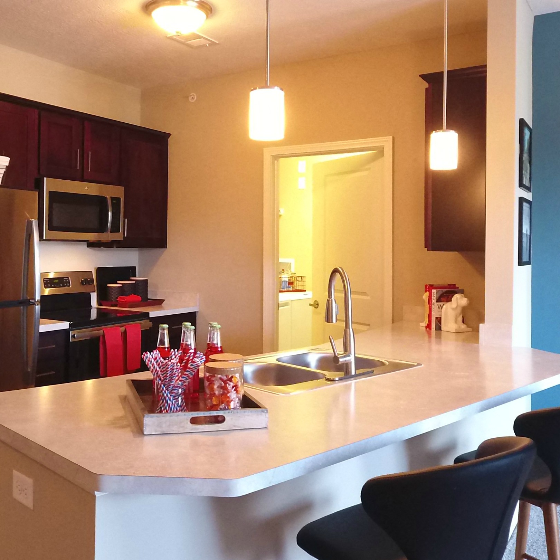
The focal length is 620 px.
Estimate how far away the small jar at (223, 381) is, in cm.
163.5
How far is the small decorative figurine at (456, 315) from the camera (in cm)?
357.0
